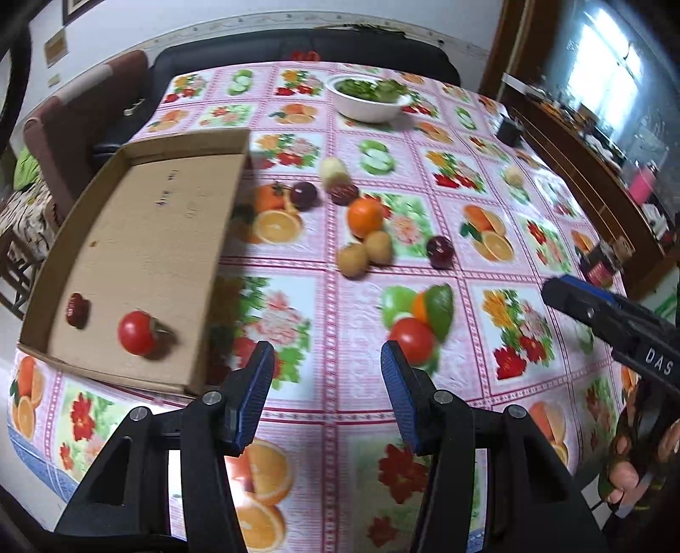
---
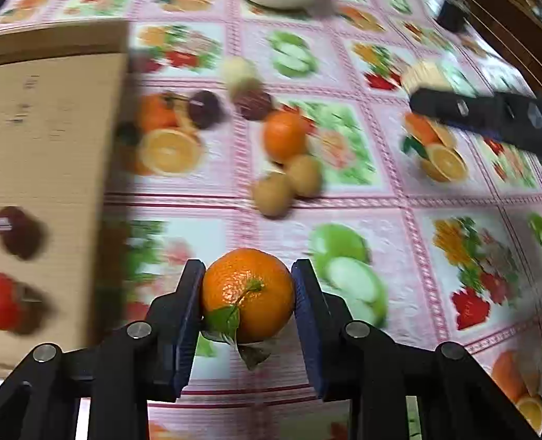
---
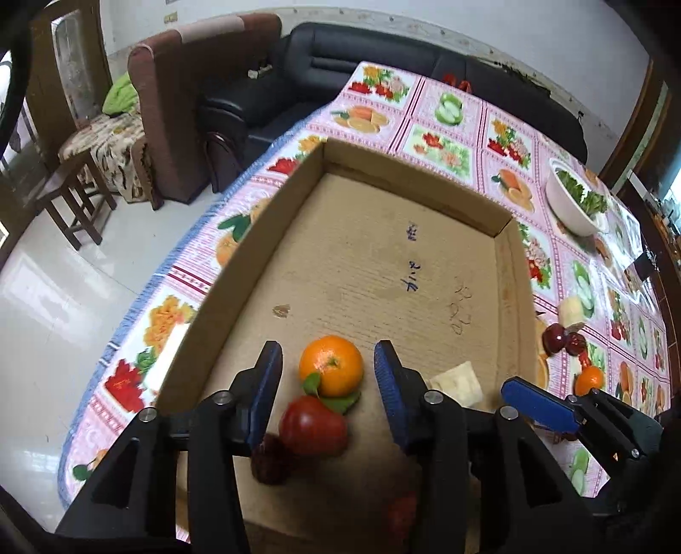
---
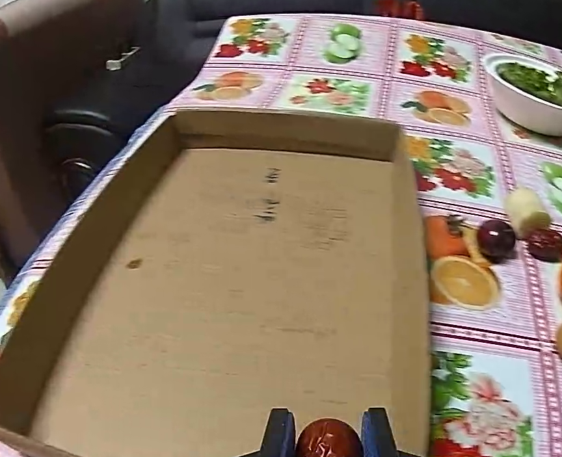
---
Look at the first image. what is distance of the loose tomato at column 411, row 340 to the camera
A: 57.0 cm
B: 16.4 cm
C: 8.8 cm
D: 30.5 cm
B
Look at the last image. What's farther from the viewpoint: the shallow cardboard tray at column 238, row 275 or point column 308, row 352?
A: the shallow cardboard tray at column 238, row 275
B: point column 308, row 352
A
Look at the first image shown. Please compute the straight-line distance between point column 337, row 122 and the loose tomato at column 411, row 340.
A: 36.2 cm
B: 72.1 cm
A
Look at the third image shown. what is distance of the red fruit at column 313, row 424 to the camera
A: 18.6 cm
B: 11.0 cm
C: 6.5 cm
B
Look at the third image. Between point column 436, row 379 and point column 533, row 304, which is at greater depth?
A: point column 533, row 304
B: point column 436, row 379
A
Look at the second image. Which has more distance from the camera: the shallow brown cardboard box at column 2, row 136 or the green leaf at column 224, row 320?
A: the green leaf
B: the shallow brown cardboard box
B
